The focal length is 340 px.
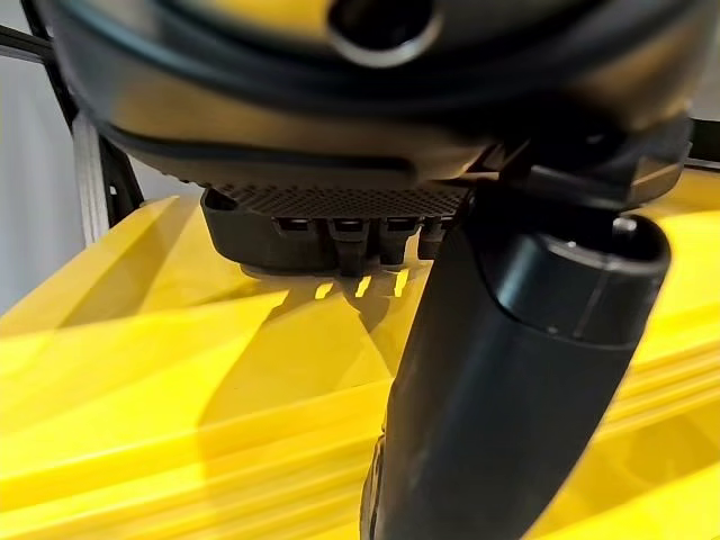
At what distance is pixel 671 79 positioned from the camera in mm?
46

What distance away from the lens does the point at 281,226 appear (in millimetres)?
113

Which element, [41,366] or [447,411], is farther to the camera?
[41,366]

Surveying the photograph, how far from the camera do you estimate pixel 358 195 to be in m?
0.077

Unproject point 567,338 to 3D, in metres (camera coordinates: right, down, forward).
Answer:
(0.029, 0.008, 0.051)

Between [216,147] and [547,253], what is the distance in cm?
5.6

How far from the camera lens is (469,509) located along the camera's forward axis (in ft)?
0.213

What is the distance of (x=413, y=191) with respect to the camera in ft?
0.245

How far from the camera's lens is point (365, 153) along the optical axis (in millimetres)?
58

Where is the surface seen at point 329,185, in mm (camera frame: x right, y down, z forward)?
(-10, -20, 70)

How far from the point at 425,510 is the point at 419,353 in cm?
3.1

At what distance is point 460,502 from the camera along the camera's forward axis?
0.065m

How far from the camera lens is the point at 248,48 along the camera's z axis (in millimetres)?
43

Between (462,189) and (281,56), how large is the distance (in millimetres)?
44

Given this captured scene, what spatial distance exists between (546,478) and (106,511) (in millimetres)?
135

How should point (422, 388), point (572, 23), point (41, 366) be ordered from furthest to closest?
point (41, 366), point (422, 388), point (572, 23)

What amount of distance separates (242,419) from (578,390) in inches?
4.12

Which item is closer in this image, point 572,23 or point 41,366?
point 572,23

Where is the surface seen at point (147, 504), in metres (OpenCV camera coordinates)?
(-0.076, 0.073, 0.112)

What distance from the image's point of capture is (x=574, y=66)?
44mm

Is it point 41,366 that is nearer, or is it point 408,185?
point 408,185

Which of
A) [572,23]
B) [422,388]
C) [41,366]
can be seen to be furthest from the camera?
[41,366]

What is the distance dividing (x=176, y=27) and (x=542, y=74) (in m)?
0.047
